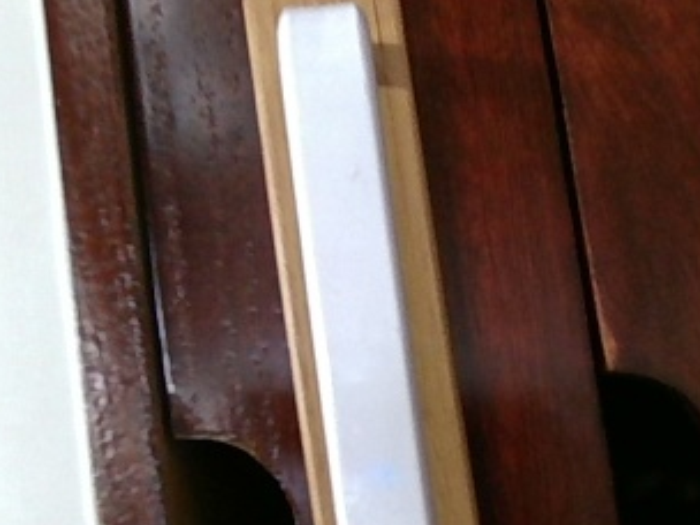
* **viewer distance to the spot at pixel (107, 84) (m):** 0.18
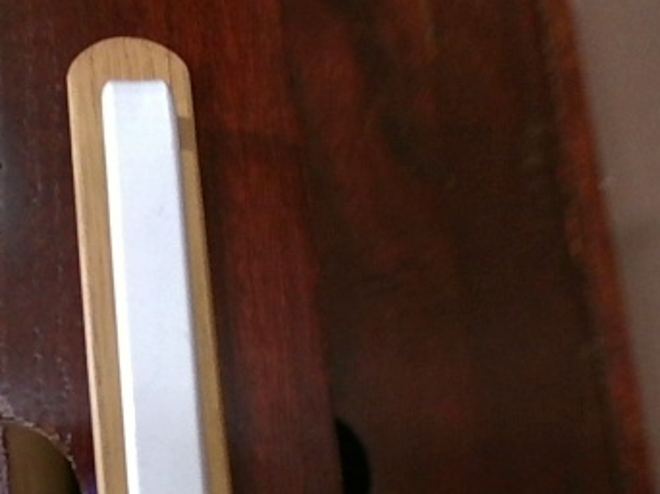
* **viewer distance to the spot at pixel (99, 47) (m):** 0.17
